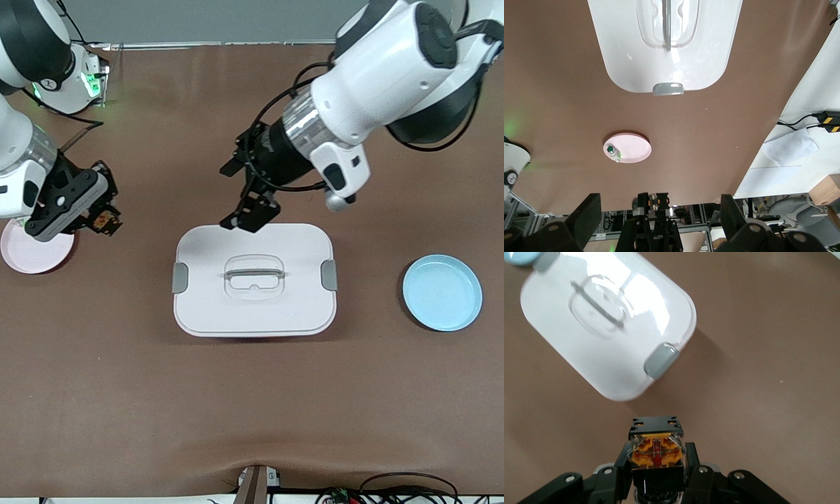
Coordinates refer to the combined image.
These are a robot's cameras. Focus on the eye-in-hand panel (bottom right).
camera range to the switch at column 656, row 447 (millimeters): 126
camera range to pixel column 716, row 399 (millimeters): 483
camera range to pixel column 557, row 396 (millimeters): 550
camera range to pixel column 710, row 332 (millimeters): 494
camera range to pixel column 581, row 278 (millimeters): 385
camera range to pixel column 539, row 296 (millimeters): 396
